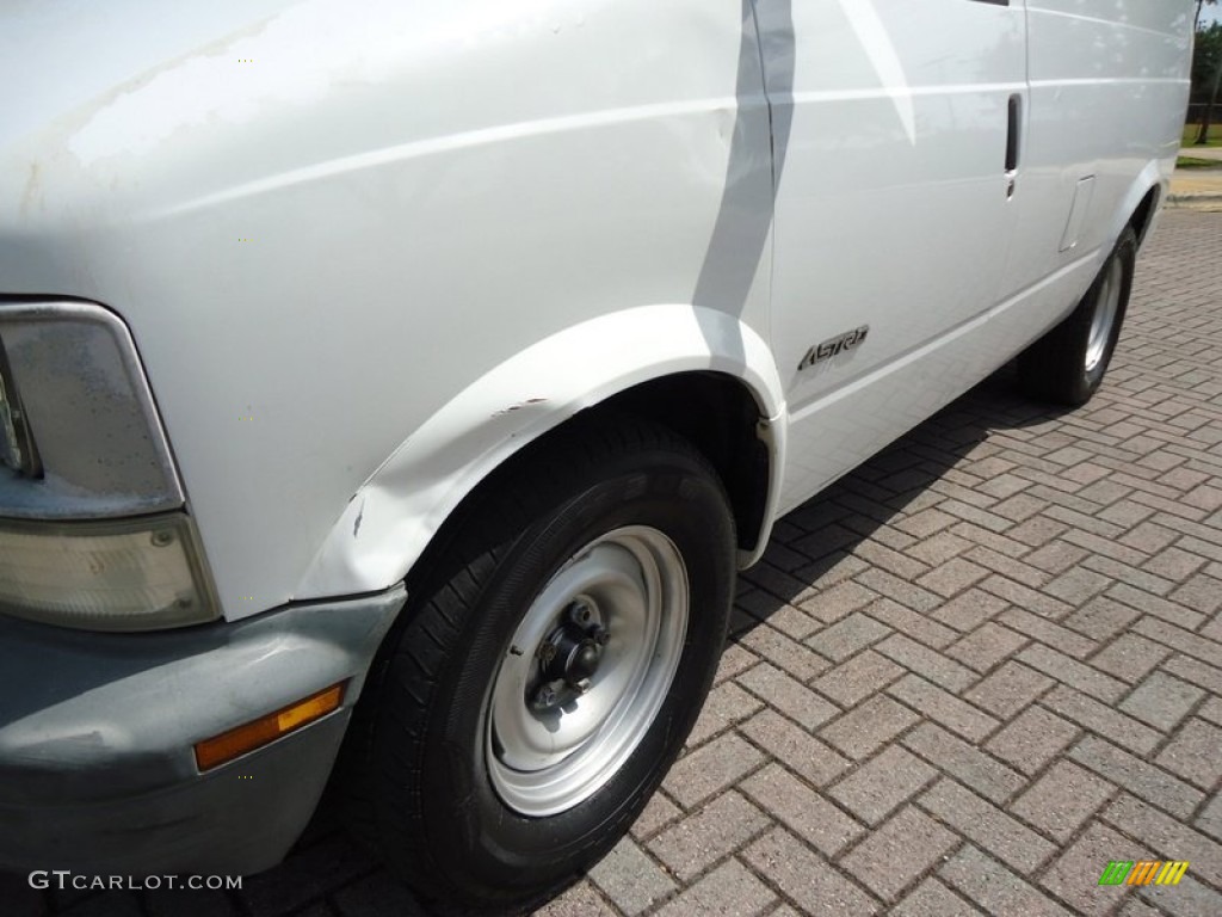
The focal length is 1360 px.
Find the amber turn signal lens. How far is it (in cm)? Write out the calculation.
Pixel: (266, 727)
Edges: (196, 761), (346, 683)
Span in pixels = √((346 - 196)² + (761 - 683)²) = 169 px
True span ≈ 18.5 cm
Depth = focal length · true span / span in pixels = 1360 · 18.5 / 169 = 148.9 cm
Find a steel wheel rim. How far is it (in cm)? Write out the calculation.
Pixel: (616, 688)
Edges: (518, 812), (658, 530)
Span in pixels = √((658 - 518)² + (812 - 530)²) = 315 px
True span ≈ 45.6 cm
Depth = focal length · true span / span in pixels = 1360 · 45.6 / 315 = 196.9 cm
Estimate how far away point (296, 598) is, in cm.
151.2
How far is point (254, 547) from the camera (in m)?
1.478
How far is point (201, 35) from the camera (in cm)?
142.6
